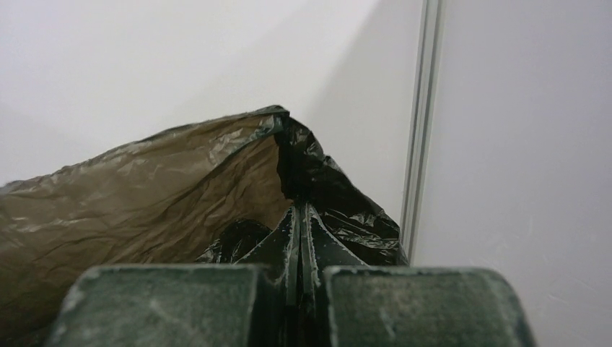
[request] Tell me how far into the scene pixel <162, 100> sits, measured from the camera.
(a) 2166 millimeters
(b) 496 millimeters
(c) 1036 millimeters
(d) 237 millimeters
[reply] b
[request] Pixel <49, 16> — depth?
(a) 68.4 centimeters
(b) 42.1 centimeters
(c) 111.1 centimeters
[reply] b
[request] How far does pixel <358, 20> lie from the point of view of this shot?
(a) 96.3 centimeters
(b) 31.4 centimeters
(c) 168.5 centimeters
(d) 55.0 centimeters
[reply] d
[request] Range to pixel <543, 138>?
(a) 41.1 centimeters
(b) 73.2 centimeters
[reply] a
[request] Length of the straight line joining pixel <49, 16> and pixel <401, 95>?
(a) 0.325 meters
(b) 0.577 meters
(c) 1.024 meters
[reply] b
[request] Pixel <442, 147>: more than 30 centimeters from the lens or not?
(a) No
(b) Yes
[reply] b
